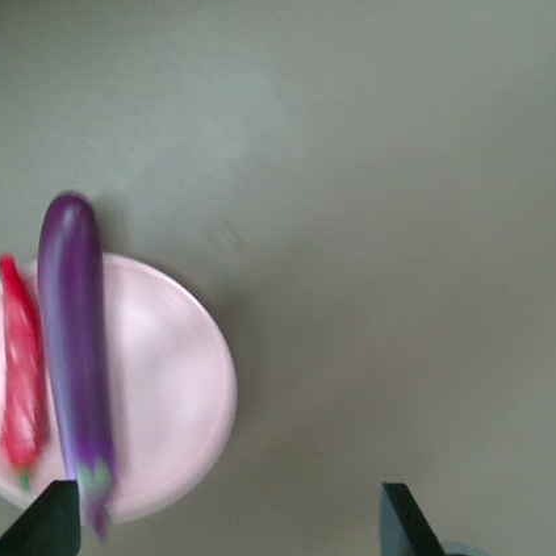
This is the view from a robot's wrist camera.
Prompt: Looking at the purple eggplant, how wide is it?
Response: About 3.8 cm

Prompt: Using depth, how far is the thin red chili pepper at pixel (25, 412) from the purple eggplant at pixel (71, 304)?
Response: About 9.5 cm

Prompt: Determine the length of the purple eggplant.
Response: About 22.9 cm

